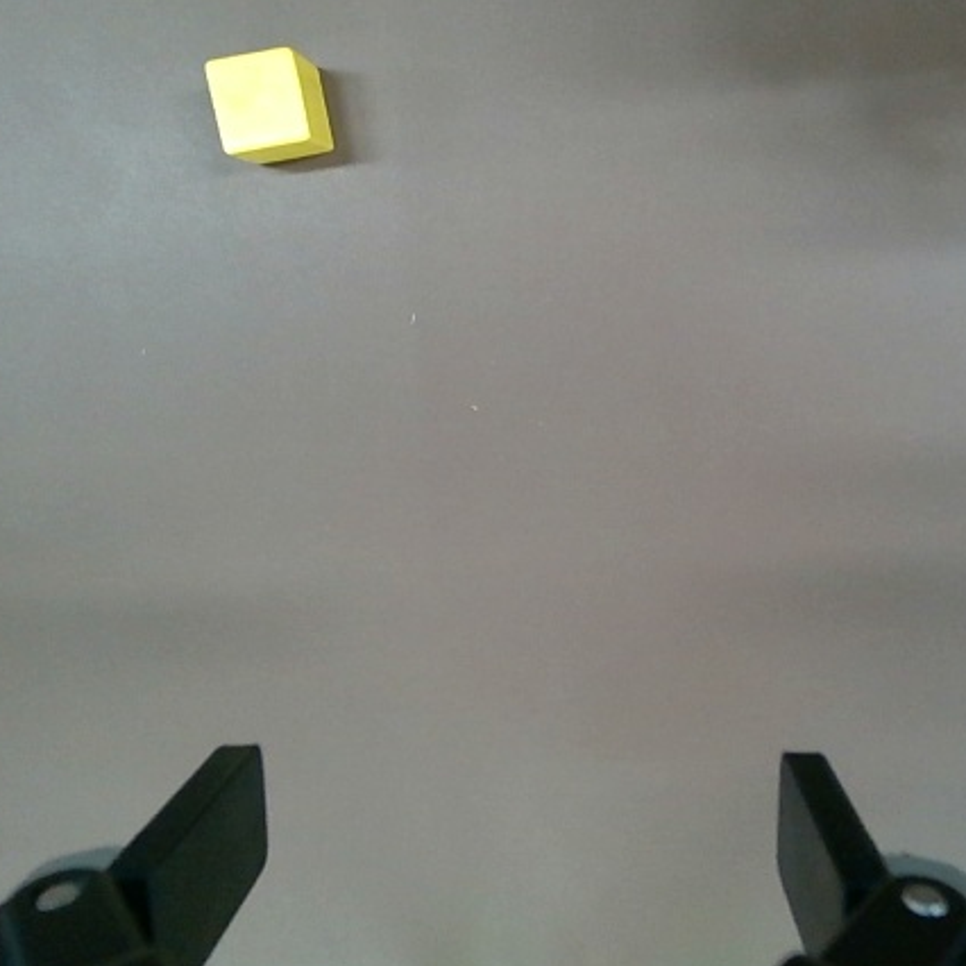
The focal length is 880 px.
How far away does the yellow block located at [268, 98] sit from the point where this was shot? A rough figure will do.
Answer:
19 inches.
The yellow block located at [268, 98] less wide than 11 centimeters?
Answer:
yes
